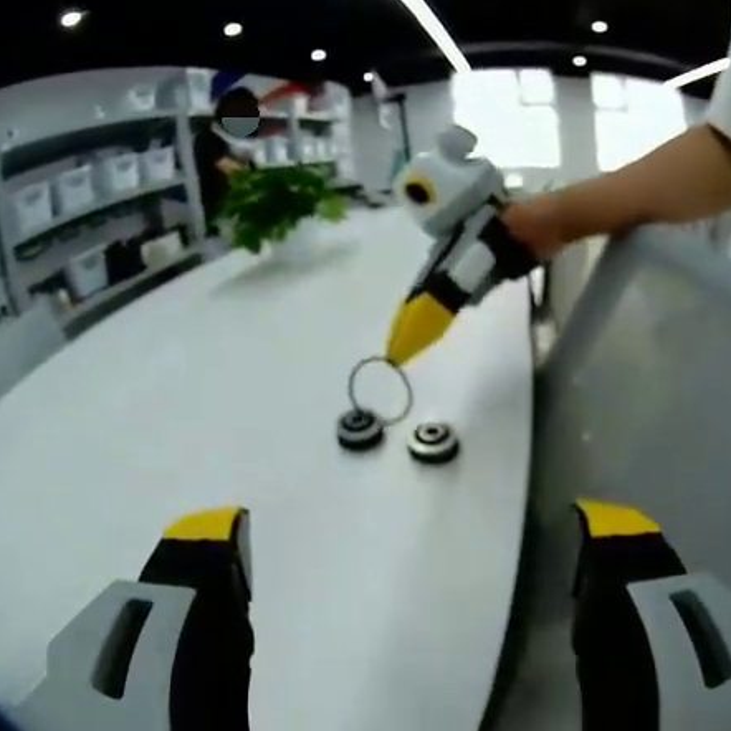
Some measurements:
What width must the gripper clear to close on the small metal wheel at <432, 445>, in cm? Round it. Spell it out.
Four centimetres
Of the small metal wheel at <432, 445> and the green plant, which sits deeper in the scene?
The green plant
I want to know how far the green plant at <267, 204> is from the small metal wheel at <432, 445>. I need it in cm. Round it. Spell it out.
Seventy-four centimetres
